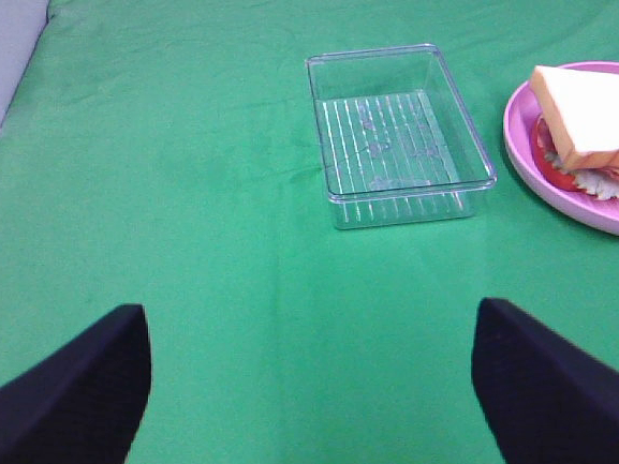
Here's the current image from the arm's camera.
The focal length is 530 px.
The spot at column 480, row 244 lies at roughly 17.0 in from the camera.
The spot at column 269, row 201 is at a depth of 18.3 in.
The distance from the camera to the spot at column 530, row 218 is 17.6 in.
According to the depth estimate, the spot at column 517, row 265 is 16.5 in from the camera.
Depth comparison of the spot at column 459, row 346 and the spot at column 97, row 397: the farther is the spot at column 459, row 346.
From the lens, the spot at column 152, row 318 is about 15.8 in away.
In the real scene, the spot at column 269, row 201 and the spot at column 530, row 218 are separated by 8.7 in, point to point.
